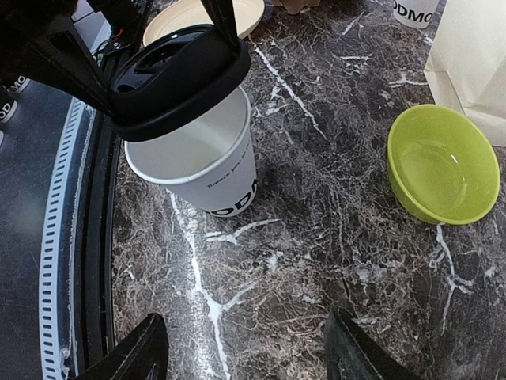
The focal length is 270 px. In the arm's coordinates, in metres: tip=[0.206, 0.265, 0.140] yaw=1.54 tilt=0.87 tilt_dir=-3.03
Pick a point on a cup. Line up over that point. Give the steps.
Cup: at (415, 13)
Spot straight below the gripper: (273, 313)
Gap right in the image: about 0.237 m
Gap up in the image: about 0.362 m
Image right, in the arm's axes = (cos(yaw), sin(yaw)) = (cos(1.54), sin(1.54)) = (0.031, 1.000)
Image up, in the arm's axes = (-sin(yaw), cos(yaw)) = (-1.000, 0.031)
Move = gap right * image right + gap up * image up = 0.237 * (0.031, 1.000) + 0.362 * (-1.000, 0.031) = (-0.355, 0.248) m
Goal = tip + move = (0.206, 0.265) + (-0.355, 0.248) = (-0.149, 0.513) m
Length of the move = sqrt((-0.355)^2 + 0.248^2) = 0.433 m
Lined up to begin with (within 0.02 m)? 0.433 >= 0.02, so no
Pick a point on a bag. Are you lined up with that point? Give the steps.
Bag: at (464, 70)
Spot straight below the gripper: (273, 313)
Gap right in the image: about 0.200 m
Gap up in the image: about 0.185 m
Image right, in the arm's axes = (cos(yaw), sin(yaw)) = (cos(1.54), sin(1.54)) = (0.031, 1.000)
Image up, in the arm's axes = (-sin(yaw), cos(yaw)) = (-1.000, 0.031)
Move = gap right * image right + gap up * image up = 0.200 * (0.031, 1.000) + 0.185 * (-1.000, 0.031) = (-0.179, 0.206) m
Goal = tip + move = (0.206, 0.265) + (-0.179, 0.206) = (0.027, 0.471) m
Length of the move = sqrt((-0.179)^2 + 0.206^2) = 0.273 m
Lined up (within 0.02 m)? 0.273 >= 0.02, so no
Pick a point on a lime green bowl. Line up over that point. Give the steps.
Lime green bowl: at (443, 166)
Spot straight below the gripper: (273, 313)
Gap right in the image: about 0.176 m
Gap up in the image: about 0.117 m
Image right, in the arm's axes = (cos(yaw), sin(yaw)) = (cos(1.54), sin(1.54)) = (0.031, 1.000)
Image up, in the arm's axes = (-sin(yaw), cos(yaw)) = (-1.000, 0.031)
Move = gap right * image right + gap up * image up = 0.176 * (0.031, 1.000) + 0.117 * (-1.000, 0.031) = (-0.112, 0.180) m
Goal = tip + move = (0.206, 0.265) + (-0.112, 0.180) = (0.094, 0.445) m
Length of the move = sqrt((-0.112)^2 + 0.180^2) = 0.212 m
Lined up to begin with (within 0.02 m)? 0.212 >= 0.02, so no
